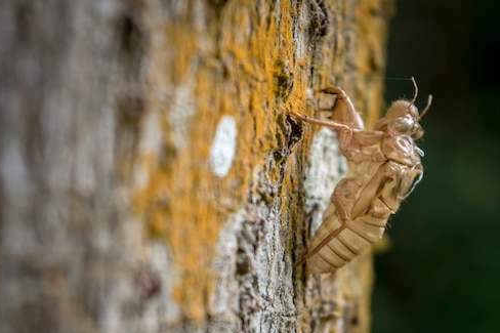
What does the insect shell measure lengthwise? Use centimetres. Approximately 3.3 cm.
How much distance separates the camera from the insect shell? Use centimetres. Approximately 18.2 cm.
